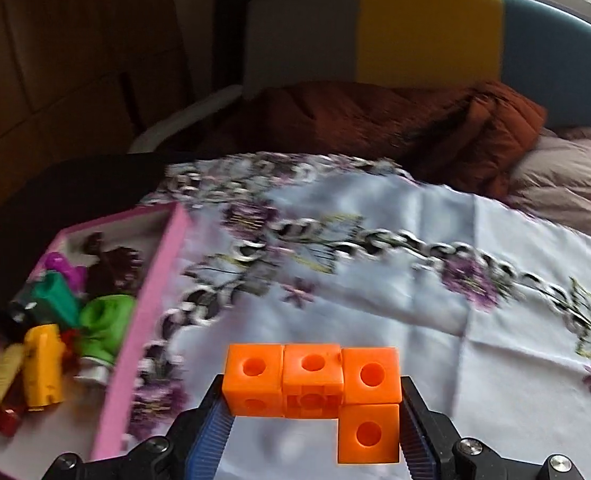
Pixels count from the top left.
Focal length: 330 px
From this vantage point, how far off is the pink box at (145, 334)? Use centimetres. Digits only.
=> 23.3
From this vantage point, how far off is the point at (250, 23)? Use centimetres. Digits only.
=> 87.6
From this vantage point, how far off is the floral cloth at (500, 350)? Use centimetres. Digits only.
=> 20.4
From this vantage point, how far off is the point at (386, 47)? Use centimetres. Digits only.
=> 74.3
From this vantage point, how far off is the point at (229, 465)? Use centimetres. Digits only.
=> 15.9
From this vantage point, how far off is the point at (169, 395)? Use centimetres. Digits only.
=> 20.2
